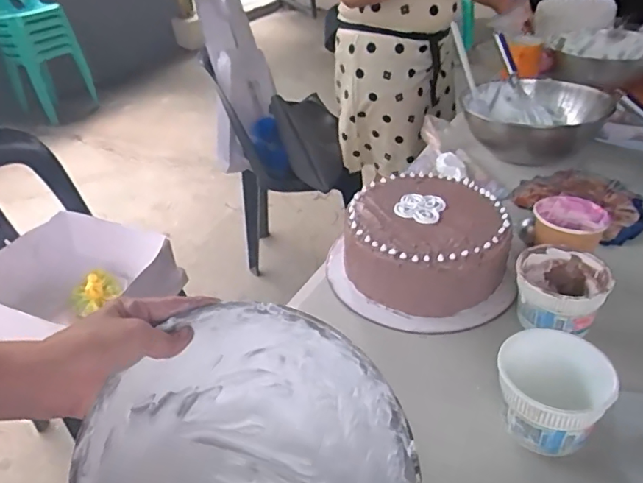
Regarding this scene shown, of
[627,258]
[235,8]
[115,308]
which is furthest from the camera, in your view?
[235,8]

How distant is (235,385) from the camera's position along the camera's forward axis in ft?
1.490

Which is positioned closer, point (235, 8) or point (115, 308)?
point (115, 308)

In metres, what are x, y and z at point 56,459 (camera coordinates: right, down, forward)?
(-0.653, 0.537, 1.275)

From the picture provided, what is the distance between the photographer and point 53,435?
4.350 feet

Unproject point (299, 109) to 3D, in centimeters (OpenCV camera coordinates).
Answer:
(-6.9, -41.7, 163.5)

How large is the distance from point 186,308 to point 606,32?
1149 millimetres

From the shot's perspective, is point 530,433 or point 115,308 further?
point 530,433

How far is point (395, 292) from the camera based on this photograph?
0.589 m

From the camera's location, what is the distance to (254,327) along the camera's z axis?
43.6 centimetres

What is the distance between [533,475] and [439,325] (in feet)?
0.616

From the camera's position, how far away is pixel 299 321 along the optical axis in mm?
439

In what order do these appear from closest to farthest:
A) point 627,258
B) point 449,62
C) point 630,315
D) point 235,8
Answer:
point 630,315 < point 627,258 < point 449,62 < point 235,8

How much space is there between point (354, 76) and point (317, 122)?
1.027 feet

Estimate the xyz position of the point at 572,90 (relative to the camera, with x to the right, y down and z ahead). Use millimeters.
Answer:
(429, -259, 887)

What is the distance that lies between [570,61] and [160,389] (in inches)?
39.45

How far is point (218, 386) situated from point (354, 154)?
1124 millimetres

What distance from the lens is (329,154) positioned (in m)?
1.531

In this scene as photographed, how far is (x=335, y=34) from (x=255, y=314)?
1113mm

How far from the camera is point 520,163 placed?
2.777 ft

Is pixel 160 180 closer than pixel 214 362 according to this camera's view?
No

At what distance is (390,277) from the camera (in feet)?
1.914

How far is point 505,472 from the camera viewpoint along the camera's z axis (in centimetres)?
45.0
